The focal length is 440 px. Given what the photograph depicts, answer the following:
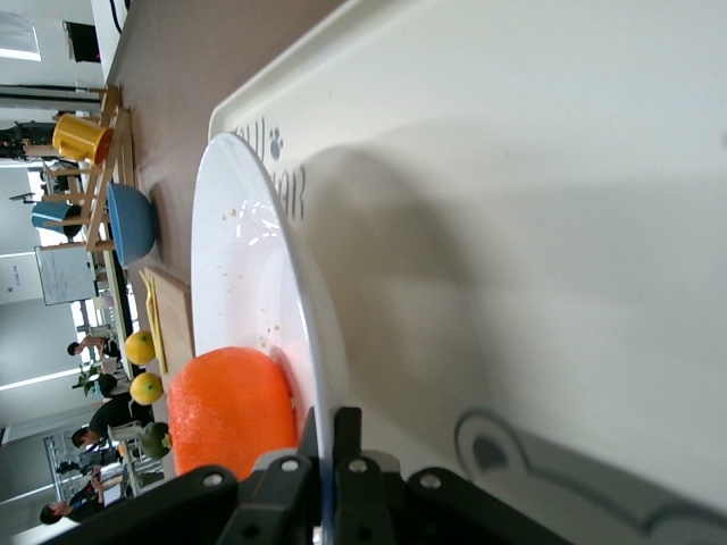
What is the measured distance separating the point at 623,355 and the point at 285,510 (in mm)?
94

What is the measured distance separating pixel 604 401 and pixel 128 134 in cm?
89.8

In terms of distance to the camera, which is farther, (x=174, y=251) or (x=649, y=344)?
(x=174, y=251)

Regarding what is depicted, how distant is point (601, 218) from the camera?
0.383 feet

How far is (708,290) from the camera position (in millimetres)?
99

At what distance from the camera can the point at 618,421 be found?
12.1 centimetres

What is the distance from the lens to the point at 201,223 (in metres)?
0.262

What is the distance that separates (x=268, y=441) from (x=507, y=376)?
0.115m

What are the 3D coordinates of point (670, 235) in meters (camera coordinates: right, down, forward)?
(0.072, -0.009, 0.104)

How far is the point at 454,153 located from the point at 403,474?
0.151 m

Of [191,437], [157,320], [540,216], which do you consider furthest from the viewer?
[157,320]

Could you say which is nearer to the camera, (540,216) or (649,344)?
(649,344)

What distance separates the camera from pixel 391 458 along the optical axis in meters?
0.133

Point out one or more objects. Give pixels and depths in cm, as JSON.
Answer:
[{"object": "tray", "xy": [512, 226], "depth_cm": 14.0}, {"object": "orange", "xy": [226, 414], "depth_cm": 20.4}, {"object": "plate", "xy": [245, 284], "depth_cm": 26.5}]

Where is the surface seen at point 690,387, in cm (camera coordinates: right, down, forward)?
(7.8, 2.7, 10.5)

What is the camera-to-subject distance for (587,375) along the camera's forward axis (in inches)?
4.98

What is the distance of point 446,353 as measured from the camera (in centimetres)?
17.4

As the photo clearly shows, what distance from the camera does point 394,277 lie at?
0.196m
